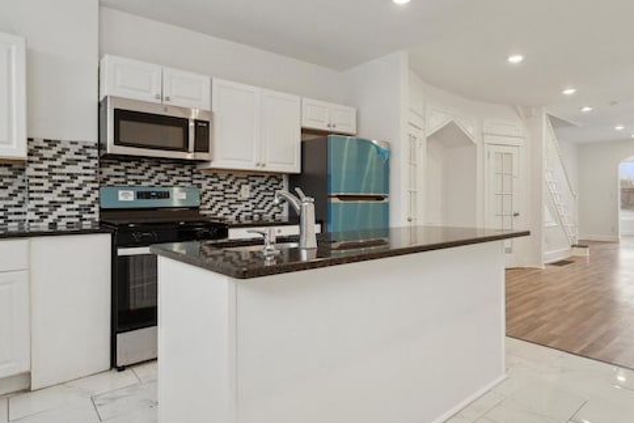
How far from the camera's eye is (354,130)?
4.33 m

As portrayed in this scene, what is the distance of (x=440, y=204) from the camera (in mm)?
6375

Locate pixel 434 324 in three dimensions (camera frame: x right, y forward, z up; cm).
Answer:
(60, 204, -57)

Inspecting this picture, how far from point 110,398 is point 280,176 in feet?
7.99

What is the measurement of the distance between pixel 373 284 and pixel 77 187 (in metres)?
2.41

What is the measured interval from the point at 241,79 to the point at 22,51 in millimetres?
1727

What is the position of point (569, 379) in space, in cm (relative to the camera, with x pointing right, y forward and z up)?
(159, 251, -106)

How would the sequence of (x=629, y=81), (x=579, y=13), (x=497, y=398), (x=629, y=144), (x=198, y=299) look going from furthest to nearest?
(x=629, y=144) > (x=629, y=81) > (x=579, y=13) > (x=497, y=398) > (x=198, y=299)

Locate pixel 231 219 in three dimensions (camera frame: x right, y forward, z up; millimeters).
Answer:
(-810, 3918, -70)

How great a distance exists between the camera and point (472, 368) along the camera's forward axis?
2.29 m

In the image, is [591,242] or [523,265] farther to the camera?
[591,242]

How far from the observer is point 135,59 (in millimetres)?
3247

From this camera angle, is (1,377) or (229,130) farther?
(229,130)

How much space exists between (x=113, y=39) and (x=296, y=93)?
1.74m

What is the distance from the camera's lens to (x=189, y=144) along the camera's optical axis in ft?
10.7

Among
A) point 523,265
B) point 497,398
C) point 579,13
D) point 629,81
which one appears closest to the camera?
point 497,398

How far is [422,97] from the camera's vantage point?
16.8 ft

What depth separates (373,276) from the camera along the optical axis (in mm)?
1736

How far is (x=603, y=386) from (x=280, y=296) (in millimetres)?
2216

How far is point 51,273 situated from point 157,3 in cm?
208

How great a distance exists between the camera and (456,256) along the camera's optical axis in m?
2.17

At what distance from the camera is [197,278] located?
1.50 m
